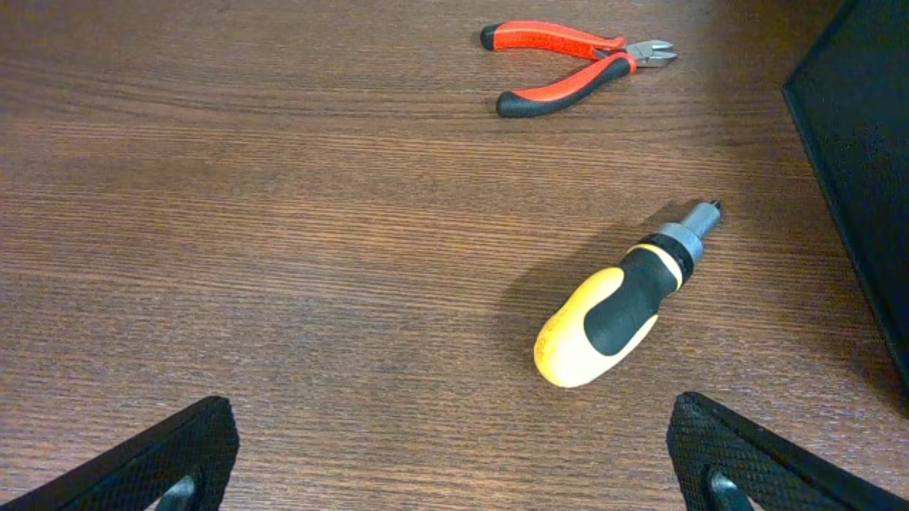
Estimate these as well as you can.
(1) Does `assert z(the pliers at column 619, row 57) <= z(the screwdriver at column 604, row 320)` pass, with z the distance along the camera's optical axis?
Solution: no
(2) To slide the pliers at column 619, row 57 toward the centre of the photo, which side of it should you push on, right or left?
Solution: right
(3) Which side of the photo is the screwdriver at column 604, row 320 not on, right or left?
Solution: left
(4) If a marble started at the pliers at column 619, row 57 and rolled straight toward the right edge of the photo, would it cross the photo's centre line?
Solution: no
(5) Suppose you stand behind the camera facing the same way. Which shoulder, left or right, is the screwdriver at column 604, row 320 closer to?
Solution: right
